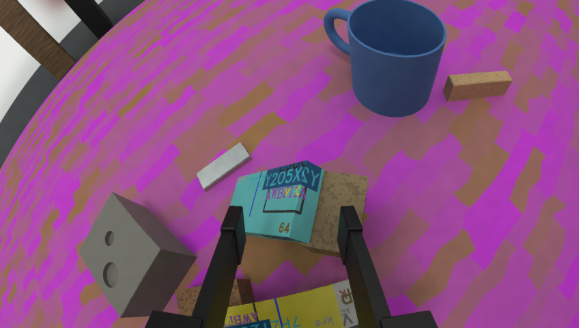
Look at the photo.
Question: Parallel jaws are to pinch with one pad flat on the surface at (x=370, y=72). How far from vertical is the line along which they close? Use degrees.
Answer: 90

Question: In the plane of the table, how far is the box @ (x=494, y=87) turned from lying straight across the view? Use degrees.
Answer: 4

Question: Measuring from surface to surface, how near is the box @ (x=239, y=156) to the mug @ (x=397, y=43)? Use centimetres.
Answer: 11.1

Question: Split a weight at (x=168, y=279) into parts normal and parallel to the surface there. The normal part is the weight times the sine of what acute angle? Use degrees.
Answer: 0

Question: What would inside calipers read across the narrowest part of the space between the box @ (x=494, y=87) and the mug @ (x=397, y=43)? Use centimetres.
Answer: 1.2

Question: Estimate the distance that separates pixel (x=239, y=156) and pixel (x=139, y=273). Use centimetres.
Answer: 12.9

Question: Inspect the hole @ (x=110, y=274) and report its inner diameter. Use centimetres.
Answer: 2.1

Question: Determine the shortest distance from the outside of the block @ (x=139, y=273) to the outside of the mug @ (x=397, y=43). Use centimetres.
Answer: 19.8

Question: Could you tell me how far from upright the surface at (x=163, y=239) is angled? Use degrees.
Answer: 0

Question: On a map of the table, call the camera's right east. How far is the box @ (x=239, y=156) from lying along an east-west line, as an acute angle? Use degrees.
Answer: 33

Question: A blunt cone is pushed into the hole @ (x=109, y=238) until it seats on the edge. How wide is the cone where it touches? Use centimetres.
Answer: 1.3

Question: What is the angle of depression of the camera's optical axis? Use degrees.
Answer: 62

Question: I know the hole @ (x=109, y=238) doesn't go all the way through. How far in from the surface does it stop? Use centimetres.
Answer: 0.5

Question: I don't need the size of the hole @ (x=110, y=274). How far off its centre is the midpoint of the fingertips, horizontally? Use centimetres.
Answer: 16.0

